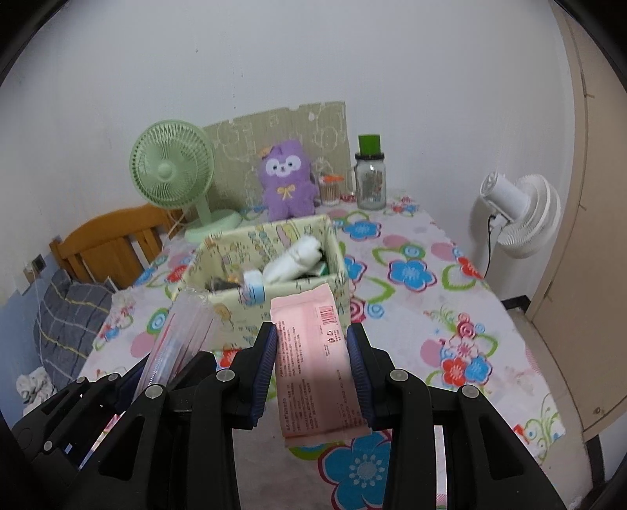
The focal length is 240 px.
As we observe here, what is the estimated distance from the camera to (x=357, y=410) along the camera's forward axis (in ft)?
0.303

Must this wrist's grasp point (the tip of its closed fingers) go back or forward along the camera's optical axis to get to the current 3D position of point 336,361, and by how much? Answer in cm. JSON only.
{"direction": "back", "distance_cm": 2.0}

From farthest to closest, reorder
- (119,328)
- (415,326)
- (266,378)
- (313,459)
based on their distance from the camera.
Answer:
1. (119,328)
2. (415,326)
3. (313,459)
4. (266,378)

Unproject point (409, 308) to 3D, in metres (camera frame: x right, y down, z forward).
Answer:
(0.133, 0.054, 0.307)

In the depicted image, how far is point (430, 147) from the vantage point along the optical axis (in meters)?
0.601

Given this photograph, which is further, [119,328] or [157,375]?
[119,328]

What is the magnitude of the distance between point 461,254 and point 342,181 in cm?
34.6

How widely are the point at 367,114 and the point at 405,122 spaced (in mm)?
115

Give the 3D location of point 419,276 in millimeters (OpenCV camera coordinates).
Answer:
(170, 13, 355)

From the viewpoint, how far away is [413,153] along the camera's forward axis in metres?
0.618

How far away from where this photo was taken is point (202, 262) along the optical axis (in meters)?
0.317

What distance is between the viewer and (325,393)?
100 millimetres

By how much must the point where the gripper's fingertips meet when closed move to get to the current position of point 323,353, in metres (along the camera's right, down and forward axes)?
(0.005, 0.005, -0.016)

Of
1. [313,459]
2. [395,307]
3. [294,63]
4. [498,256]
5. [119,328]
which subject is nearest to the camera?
[313,459]

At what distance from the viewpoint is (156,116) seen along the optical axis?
51.8 centimetres

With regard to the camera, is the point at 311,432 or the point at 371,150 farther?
the point at 371,150

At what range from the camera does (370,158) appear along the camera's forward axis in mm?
503

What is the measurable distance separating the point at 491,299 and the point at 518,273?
0.998 meters

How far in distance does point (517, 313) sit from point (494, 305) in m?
1.216

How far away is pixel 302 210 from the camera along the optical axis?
1.898ft

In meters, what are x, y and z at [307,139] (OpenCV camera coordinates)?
(-0.012, -0.360, 0.604)

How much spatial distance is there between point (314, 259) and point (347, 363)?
0.193 m

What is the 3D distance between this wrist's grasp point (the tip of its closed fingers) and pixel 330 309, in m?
0.017

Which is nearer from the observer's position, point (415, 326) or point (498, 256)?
point (415, 326)

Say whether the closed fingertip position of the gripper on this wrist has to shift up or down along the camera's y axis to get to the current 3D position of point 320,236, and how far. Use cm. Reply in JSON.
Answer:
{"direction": "up", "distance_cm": 8.4}

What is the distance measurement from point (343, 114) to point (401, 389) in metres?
0.678

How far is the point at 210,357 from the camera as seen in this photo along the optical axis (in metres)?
0.120
